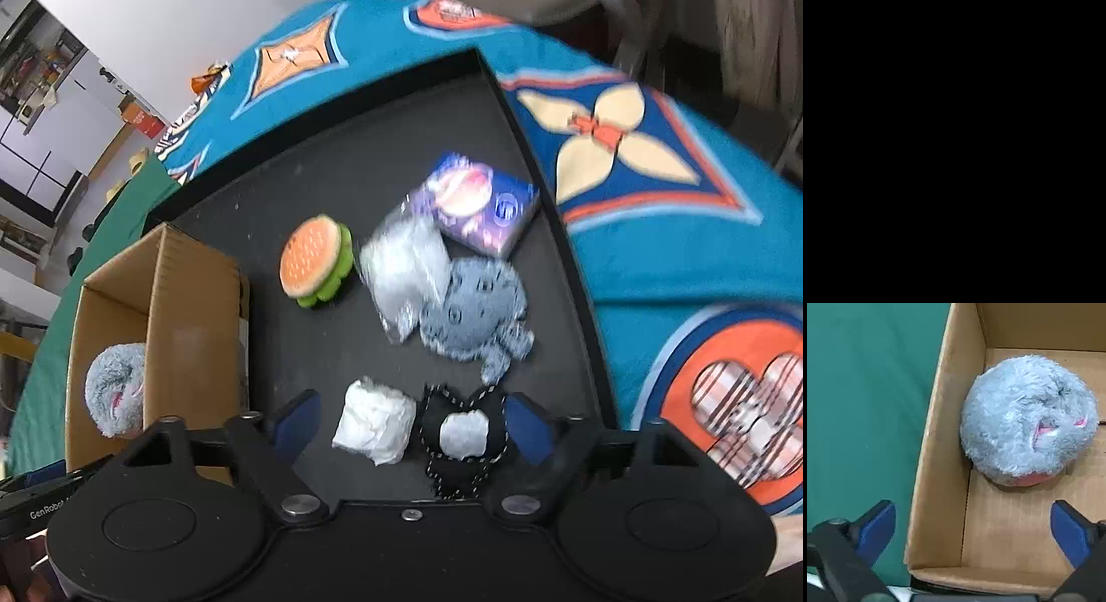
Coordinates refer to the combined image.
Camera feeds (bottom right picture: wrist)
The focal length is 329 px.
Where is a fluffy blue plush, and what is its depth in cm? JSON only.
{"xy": [1029, 420], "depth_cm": 17.5}
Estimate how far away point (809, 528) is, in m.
0.264
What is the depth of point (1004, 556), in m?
0.214
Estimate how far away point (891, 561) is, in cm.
23.8
